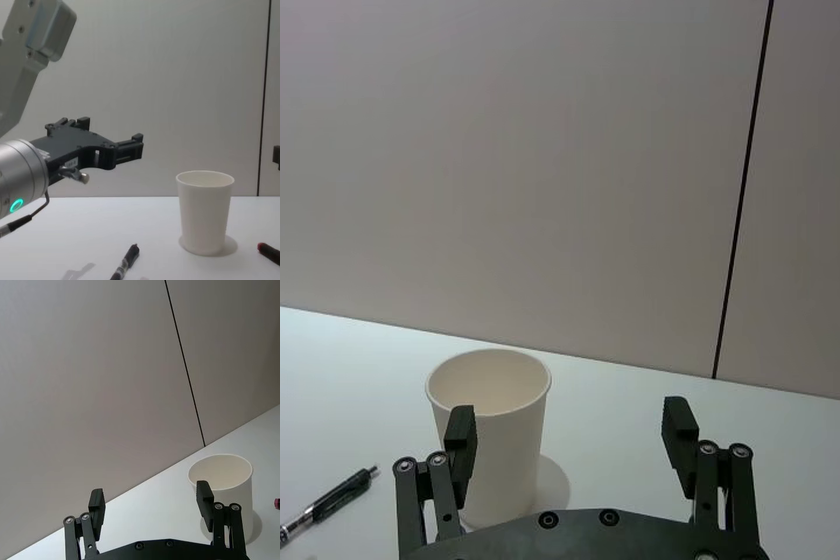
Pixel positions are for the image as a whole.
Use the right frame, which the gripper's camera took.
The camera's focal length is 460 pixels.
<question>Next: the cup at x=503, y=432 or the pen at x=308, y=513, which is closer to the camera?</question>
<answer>The nearer one is the cup.</answer>
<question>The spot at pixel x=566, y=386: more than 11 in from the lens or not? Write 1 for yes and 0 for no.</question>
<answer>1</answer>
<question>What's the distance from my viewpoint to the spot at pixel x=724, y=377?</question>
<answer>Estimated at 21.0 in.</answer>
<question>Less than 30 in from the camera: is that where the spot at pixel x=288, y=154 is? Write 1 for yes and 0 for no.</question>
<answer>1</answer>
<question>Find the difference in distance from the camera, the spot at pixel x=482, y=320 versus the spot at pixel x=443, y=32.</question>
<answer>Looks like 4.6 in.</answer>
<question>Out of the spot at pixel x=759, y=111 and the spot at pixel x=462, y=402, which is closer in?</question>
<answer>The spot at pixel x=462, y=402 is closest.</answer>
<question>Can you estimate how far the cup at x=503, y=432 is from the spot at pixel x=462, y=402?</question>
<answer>The distance is about 3.0 in.</answer>
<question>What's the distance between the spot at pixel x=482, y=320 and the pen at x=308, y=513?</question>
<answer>approx 12.0 in</answer>
